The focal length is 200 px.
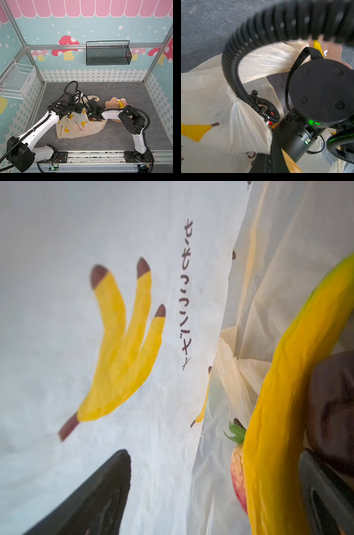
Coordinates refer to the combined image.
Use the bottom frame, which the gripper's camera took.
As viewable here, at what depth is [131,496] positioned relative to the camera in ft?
0.905

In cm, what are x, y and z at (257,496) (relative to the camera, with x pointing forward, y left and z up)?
(9.5, -4.1, -6.4)

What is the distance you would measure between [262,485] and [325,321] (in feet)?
0.277

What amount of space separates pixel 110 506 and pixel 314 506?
0.082 m

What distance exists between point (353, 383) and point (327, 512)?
47 millimetres

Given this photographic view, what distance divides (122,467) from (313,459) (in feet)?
0.277

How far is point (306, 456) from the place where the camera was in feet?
0.268

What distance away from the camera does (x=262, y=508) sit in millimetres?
91

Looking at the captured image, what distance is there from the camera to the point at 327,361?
0.078 m

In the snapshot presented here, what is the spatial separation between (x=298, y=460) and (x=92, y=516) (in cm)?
8.8

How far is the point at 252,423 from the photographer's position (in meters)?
0.107

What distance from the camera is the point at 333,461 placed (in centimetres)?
7.1

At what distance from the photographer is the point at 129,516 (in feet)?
0.909

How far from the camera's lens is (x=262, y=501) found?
0.092 meters

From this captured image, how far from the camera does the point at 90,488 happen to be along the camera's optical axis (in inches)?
3.05

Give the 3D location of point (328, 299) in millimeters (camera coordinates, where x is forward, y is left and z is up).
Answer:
(91, -80, 29)

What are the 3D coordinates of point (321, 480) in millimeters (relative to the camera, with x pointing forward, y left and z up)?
(69, -56, -45)
